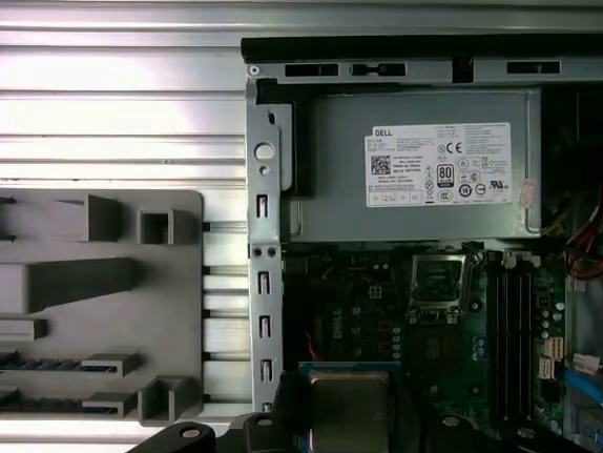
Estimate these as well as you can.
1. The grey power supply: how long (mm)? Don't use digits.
One hundred eighteen millimetres
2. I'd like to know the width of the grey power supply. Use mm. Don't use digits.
Seventy-seven millimetres
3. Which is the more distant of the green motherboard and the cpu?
The green motherboard
